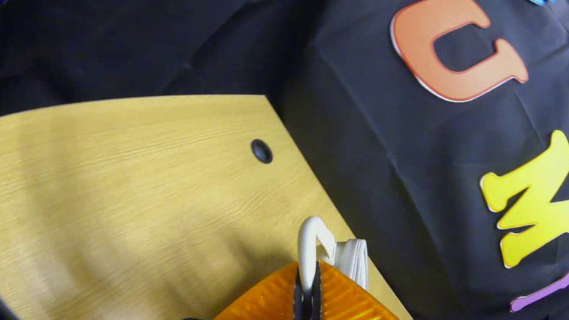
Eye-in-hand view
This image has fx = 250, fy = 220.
**Question:** does the spot at pixel x=448, y=4 sit further than 20 cm away from the lens
Yes or no?
**Answer:** yes

**Question:** How far is it from the spot at pixel x=256, y=8 over to the spot at pixel x=155, y=40?
**Answer:** about 25.0 cm

**Question:** Tell me how far it is between the spot at pixel x=448, y=4 and the spot at pixel x=170, y=110.
**Answer:** about 61.8 cm

**Question:** Of the spot at pixel x=421, y=133 and the spot at pixel x=170, y=110, which lies nearer to the camera?
**Answer:** the spot at pixel x=170, y=110

**Question:** Tell me the distance between the camera and the spot at pixel x=155, y=40.
**Answer:** about 43.9 cm

